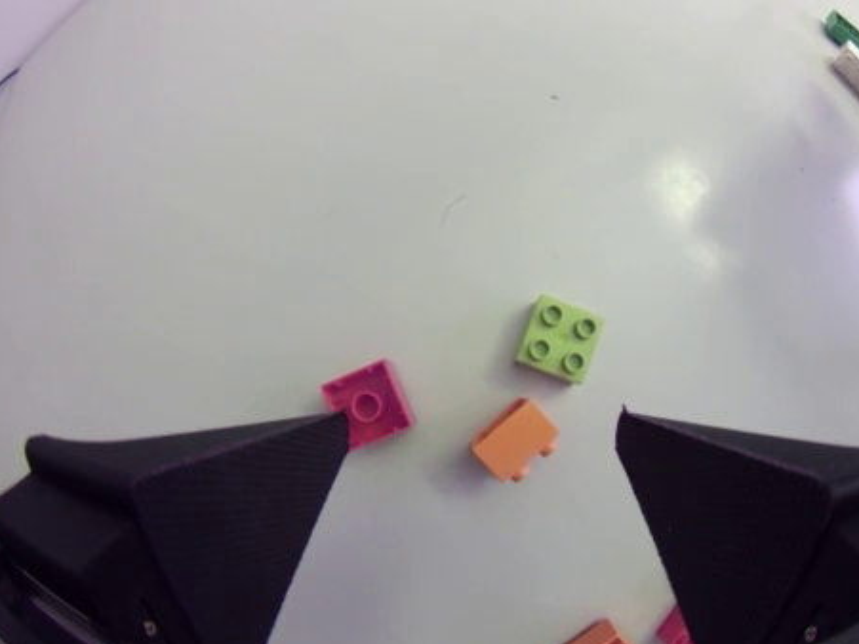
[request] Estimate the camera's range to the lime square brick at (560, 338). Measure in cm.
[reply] It's 18.5 cm away.
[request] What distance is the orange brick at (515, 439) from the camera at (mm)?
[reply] About 167 mm.
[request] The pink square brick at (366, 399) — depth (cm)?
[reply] Around 18.0 cm.
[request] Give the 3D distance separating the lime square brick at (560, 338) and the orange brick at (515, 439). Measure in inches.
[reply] roughly 1.9 in
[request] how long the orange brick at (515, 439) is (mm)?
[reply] I'd guess 33 mm.
